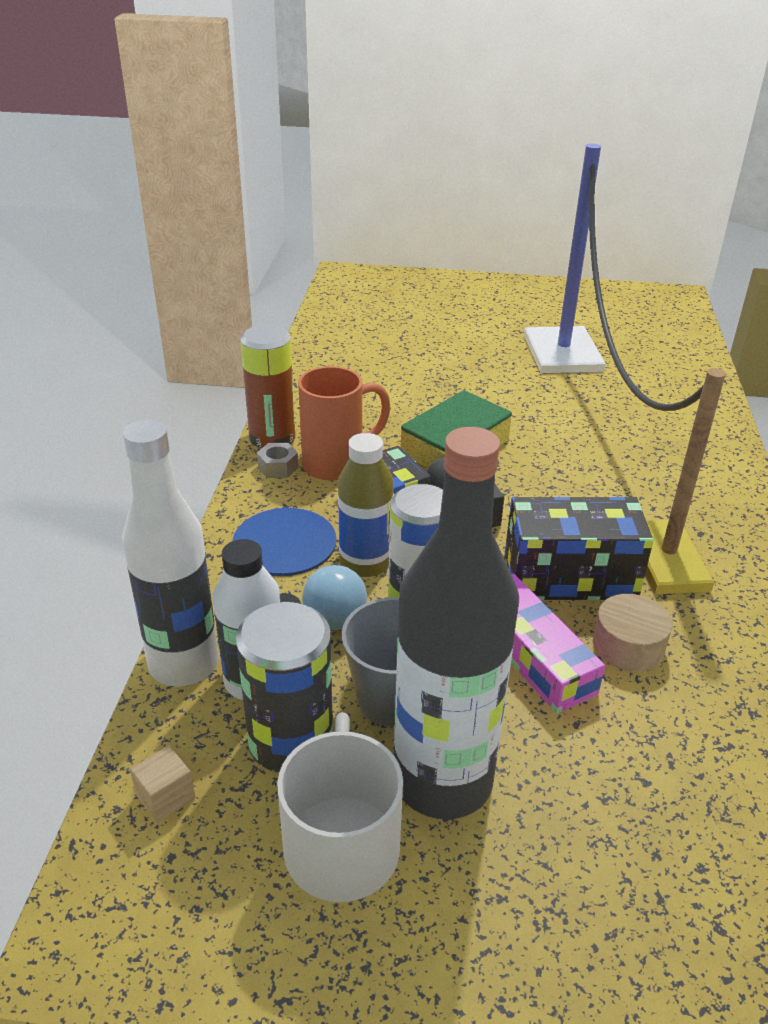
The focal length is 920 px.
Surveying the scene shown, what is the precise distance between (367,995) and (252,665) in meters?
0.217

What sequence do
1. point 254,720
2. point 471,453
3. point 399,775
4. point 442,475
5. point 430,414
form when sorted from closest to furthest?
point 471,453, point 399,775, point 254,720, point 442,475, point 430,414

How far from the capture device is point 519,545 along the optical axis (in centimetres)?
81.1

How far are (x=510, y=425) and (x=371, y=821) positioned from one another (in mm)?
530

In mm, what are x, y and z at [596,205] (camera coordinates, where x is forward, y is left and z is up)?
(1370, -317, 457)

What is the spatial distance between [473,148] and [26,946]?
1.164 metres

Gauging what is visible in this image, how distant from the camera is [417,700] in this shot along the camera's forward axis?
23.62 inches

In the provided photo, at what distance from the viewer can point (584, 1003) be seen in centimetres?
56.4

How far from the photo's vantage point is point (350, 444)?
0.807 m

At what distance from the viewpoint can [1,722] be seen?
1738 mm

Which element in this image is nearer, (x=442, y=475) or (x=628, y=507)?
(x=628, y=507)

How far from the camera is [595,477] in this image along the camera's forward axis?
1009 millimetres

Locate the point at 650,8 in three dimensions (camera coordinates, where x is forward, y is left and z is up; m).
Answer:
(1.208, -0.350, 0.662)

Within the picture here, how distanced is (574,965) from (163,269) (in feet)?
7.554

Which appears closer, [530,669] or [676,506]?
[530,669]

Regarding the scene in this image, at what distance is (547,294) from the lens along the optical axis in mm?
1388

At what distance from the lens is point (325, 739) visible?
0.630 m
